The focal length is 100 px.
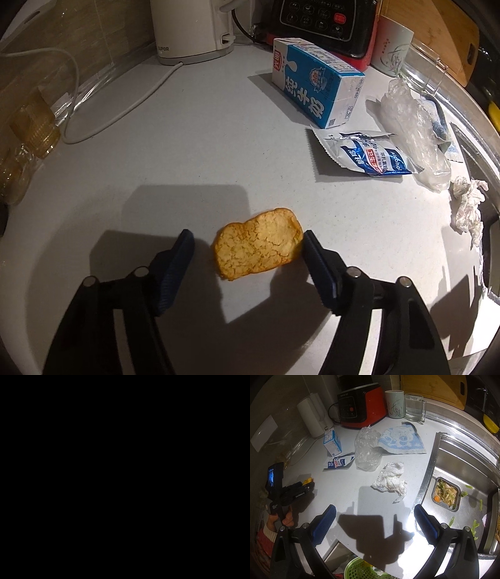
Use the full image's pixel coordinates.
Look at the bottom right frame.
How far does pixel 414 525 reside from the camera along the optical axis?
0.17m

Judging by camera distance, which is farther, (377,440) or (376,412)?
(376,412)

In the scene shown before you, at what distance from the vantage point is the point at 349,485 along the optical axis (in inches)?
9.56

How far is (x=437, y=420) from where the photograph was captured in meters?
0.33

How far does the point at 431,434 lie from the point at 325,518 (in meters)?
0.40

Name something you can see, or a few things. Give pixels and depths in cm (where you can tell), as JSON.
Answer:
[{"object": "sink", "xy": [468, 463]}, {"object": "tissue", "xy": [390, 478], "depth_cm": 20.1}, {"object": "green basket", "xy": [358, 571]}]

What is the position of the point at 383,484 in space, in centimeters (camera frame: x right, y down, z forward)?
(1.8, 1.2, 20.5)

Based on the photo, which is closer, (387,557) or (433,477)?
(387,557)

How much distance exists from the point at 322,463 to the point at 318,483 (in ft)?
0.27

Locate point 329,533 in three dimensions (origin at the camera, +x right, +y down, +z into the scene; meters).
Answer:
(-0.107, 0.131, 0.184)

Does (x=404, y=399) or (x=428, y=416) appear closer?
(x=404, y=399)

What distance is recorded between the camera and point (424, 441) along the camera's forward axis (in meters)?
0.28

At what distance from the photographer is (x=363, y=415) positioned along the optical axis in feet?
1.05

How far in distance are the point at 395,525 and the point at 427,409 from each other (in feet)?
1.65

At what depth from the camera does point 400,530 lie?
167mm

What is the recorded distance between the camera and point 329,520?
0.291 feet

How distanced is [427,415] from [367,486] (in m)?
0.45

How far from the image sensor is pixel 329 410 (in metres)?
0.38
